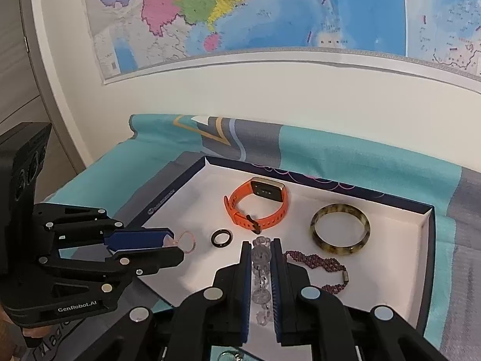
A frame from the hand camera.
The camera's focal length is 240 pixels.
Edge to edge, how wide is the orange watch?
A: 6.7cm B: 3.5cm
A: 6.7cm
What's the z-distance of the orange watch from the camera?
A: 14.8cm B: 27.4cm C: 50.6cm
B: 27.4cm
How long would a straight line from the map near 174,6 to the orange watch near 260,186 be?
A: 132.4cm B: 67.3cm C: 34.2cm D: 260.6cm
C: 34.2cm
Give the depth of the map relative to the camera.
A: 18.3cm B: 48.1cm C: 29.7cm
C: 29.7cm
